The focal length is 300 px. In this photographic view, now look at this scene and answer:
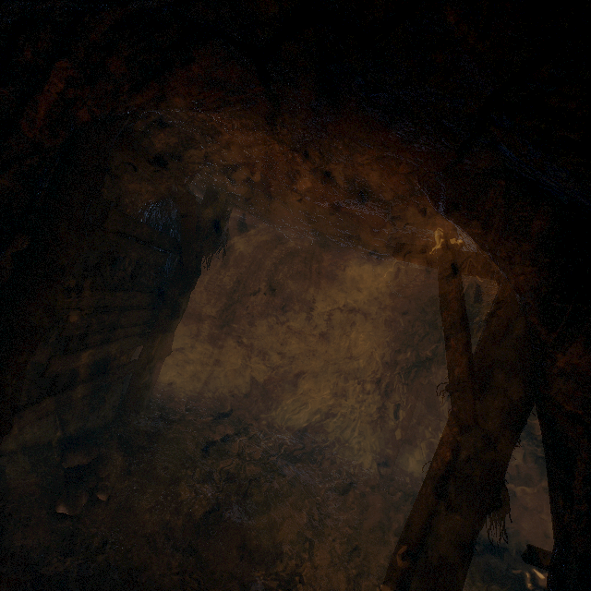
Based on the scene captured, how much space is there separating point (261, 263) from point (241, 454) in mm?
4371

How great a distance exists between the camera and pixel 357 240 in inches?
196

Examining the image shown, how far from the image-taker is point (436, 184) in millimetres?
2500

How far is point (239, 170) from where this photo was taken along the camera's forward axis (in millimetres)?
4043

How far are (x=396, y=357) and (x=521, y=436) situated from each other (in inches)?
132

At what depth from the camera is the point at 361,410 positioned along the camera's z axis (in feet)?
25.4

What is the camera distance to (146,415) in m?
5.61

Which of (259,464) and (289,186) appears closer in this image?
(289,186)

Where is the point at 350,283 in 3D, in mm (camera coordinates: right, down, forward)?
(1379, -313, 7414)

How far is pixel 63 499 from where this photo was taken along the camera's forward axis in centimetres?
337

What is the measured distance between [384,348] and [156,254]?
18.0 ft

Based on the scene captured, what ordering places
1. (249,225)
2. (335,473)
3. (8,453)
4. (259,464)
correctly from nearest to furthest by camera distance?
(8,453)
(259,464)
(335,473)
(249,225)

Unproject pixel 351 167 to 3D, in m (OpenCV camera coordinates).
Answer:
(0.57, -1.30, 3.01)

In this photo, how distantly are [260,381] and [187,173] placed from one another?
4.96m

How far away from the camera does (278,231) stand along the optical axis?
298 inches

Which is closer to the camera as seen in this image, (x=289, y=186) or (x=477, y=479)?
(x=477, y=479)

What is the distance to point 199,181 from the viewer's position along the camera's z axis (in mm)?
5441

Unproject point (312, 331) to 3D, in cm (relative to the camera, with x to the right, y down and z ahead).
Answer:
(43, 90, 745)

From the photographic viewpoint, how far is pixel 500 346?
106 inches

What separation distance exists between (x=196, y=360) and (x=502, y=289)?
22.6ft

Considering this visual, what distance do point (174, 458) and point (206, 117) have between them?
4702 mm

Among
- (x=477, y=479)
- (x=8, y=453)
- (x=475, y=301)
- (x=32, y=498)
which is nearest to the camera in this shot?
(x=477, y=479)

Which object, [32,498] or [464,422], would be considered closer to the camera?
[464,422]
